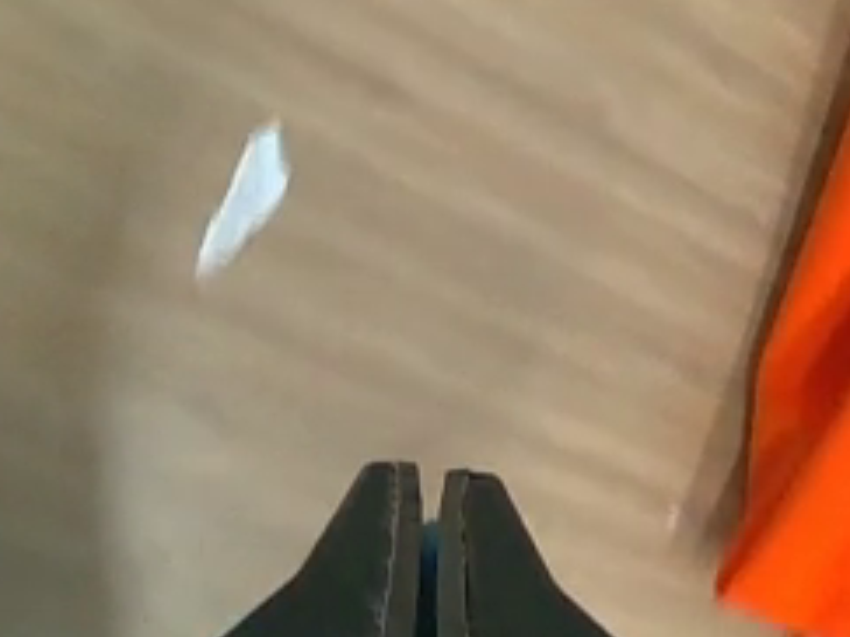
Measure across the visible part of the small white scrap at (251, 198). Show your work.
True size ≈ 2.8 cm
Endpoints: (215, 275), (281, 135)
Size in the image = √((281 - 215)² + (275 - 135)²) = 155 px
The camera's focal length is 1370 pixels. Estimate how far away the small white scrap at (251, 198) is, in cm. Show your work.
Depth = focal length × true size / size in the image = 1370 × 2.8 / 155 = 24.7 cm
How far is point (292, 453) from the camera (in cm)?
26.2
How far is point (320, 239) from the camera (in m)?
0.259
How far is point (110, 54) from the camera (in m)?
0.239
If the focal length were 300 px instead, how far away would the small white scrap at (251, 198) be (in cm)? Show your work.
Depth = focal length × true size / size in the image = 300 × 2.8 / 155 = 5.4 cm
